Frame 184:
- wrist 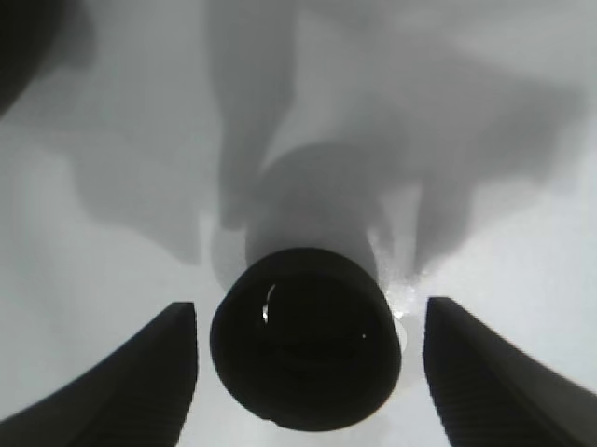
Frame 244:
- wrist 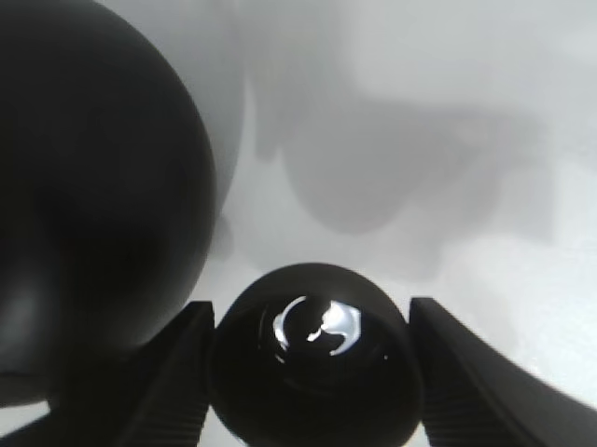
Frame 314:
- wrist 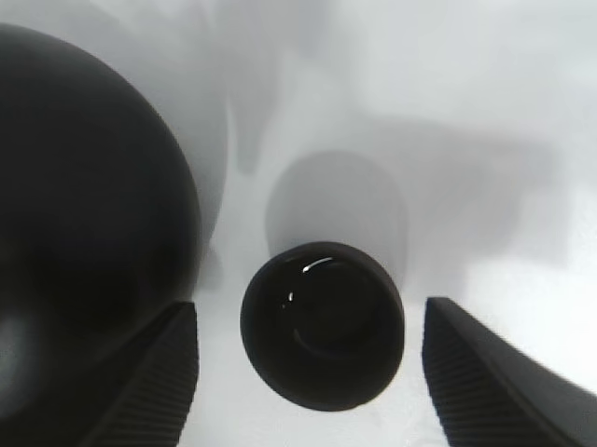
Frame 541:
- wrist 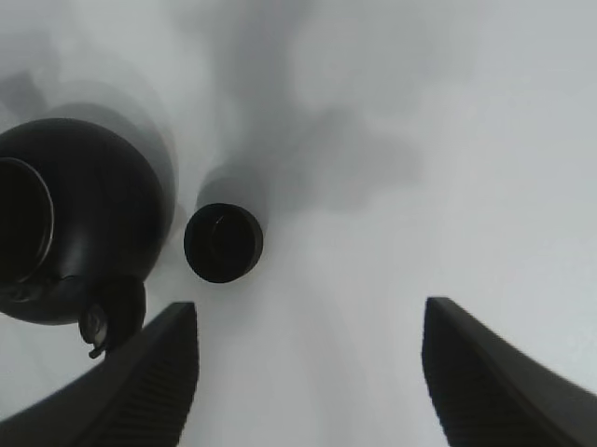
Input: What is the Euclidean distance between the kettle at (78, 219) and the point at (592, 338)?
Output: 28.9 cm.
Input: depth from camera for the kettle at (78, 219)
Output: 26.2 cm.
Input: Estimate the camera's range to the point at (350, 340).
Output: 29.6 cm.
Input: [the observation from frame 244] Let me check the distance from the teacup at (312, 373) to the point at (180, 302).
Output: 5.0 cm.
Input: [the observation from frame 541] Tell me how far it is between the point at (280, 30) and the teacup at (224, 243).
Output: 14.7 cm.
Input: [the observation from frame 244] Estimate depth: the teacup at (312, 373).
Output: 12.8 cm.
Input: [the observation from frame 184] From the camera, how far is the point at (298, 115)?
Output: 13.6 cm.
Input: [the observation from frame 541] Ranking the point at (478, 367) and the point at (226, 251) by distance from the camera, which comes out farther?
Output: The point at (226, 251).
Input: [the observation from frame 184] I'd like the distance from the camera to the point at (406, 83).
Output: 13.0 cm.
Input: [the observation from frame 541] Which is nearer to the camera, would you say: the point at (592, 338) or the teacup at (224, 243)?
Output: The point at (592, 338).
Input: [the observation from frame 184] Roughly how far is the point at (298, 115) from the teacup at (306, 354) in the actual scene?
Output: 7.7 cm.
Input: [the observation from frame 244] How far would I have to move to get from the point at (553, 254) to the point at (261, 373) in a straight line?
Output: 9.8 cm.
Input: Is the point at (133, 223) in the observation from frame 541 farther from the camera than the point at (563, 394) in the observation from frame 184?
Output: Yes.
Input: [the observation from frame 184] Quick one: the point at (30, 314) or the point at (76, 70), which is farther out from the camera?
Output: The point at (30, 314).
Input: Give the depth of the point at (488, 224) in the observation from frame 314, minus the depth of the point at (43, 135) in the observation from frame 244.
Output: 4.2 cm.
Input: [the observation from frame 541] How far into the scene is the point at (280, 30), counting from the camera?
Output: 31.0 cm.
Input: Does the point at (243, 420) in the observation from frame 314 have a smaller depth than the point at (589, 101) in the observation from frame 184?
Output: No.
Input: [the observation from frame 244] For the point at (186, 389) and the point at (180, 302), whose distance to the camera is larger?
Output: The point at (180, 302).
